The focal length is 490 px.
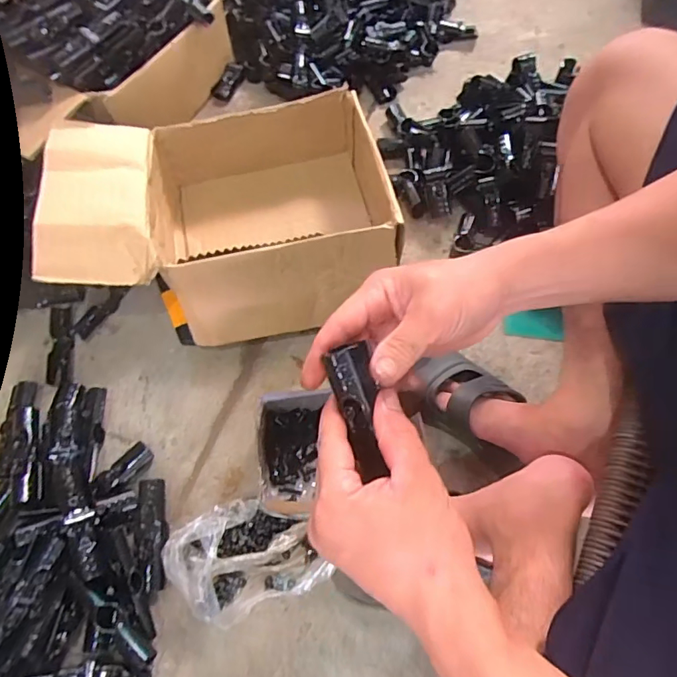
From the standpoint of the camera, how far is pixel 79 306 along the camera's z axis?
788 millimetres

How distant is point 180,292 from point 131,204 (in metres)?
0.154

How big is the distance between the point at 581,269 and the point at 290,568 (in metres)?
0.480

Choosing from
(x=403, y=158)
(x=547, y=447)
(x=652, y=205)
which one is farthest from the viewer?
(x=403, y=158)

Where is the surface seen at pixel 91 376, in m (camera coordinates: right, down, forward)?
(-0.368, 0.056, 0.738)

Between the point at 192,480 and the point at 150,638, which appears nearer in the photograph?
the point at 150,638

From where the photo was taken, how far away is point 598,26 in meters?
1.046

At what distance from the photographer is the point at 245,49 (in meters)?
1.039

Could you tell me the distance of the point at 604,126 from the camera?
0.472 m

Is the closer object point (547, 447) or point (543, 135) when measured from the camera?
point (547, 447)

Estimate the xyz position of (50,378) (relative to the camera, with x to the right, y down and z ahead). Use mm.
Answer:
(-437, 61, 749)

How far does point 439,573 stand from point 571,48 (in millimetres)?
1091

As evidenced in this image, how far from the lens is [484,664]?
0.246m

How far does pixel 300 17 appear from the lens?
99.6 cm

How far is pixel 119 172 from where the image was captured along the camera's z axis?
2.377ft

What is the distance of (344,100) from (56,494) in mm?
698

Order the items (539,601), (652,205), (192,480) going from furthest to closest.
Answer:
(192,480), (539,601), (652,205)

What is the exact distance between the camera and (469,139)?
0.825 meters

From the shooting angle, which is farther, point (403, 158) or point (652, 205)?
point (403, 158)

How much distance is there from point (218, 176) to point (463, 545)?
78.3 cm

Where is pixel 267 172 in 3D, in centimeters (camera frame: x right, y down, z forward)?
(-13.0, -30.2, 89.7)

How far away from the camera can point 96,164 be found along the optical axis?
2.390ft

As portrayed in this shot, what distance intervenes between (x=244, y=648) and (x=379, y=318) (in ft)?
1.504
